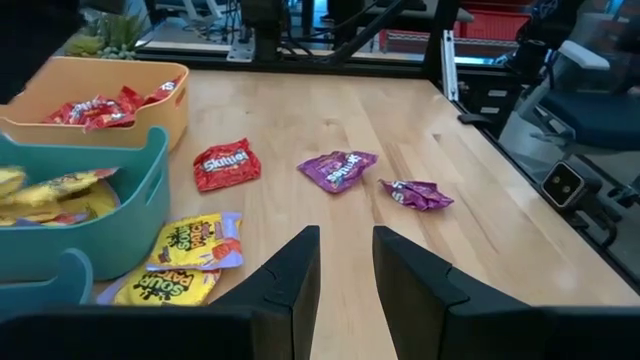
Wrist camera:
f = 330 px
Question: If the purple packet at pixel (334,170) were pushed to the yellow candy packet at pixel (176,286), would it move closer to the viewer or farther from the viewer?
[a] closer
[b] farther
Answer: a

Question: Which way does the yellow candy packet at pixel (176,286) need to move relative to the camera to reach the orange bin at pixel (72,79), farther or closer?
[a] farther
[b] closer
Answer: a

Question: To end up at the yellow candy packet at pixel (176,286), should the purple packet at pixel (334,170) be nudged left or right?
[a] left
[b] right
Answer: a

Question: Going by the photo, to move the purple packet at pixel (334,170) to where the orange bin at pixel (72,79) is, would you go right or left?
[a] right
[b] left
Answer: b

